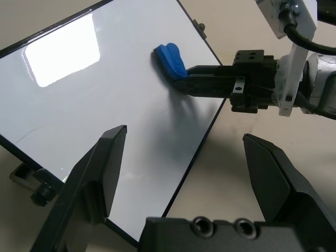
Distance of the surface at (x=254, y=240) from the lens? 5.5cm
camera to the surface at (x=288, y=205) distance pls 8.1cm
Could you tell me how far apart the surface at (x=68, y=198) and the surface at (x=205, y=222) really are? 4.5cm
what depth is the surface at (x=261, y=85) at 17.3cm
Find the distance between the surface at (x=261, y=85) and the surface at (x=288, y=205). 11.7cm
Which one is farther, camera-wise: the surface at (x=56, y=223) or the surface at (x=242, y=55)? the surface at (x=242, y=55)
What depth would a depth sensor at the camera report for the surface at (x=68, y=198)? 6.9cm
